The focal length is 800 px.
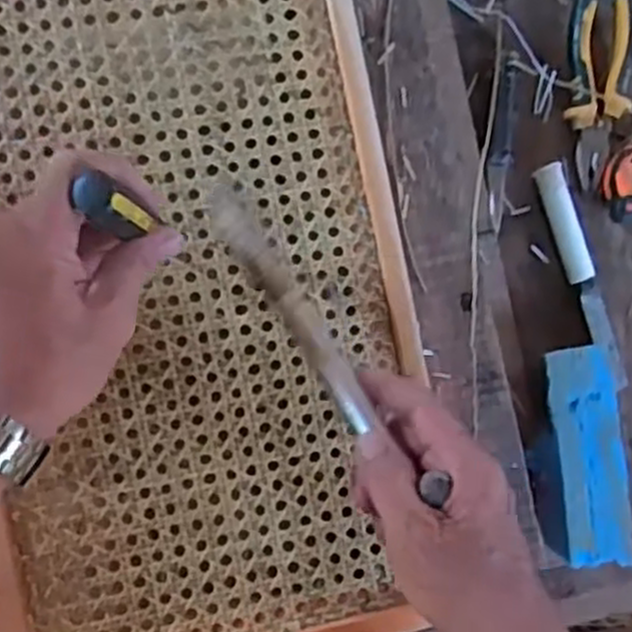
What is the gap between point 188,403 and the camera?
517 mm

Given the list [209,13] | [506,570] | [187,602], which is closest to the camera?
[506,570]

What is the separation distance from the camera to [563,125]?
0.68 meters

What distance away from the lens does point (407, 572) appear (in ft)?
1.18

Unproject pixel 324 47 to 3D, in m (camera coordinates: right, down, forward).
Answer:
(0.005, -0.176, 0.562)

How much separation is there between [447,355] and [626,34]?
309 mm

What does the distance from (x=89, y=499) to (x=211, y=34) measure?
1.029 ft

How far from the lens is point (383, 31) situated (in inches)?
23.40

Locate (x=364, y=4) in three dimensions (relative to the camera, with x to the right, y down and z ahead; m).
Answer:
(0.034, -0.214, 0.593)

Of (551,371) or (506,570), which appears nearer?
(506,570)

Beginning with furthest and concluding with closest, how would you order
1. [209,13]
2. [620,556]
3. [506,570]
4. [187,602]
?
[620,556], [209,13], [187,602], [506,570]

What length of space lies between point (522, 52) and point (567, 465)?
33.1 centimetres

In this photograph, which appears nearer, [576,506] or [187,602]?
[187,602]

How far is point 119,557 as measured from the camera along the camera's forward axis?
1.622ft

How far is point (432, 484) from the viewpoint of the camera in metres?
0.37

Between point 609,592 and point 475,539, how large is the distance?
3.974ft

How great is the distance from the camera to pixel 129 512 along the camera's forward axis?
0.50 meters

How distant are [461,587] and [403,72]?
38.1 cm

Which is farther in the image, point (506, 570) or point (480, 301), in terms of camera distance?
point (480, 301)

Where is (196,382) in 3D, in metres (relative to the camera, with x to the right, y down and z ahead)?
(-0.078, 0.045, 0.520)

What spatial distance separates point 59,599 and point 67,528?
45 mm

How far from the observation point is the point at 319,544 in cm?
51.7

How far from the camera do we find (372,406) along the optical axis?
42.0 cm
